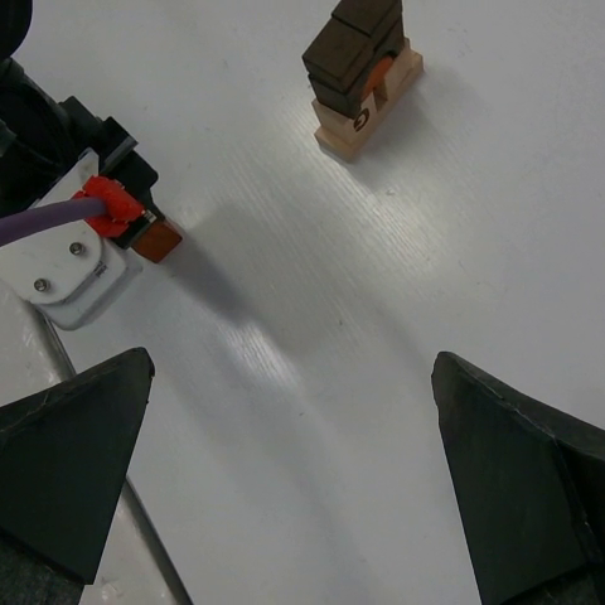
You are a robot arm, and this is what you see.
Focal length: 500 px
Input: Which way should the end effector shift to line up with the dark brown block @ <338, 56>, left or right?
Output: right
Input: How far forward until the jaws are level with the dark brown block @ <338, 56>? A rough figure will do.
Output: 205 mm
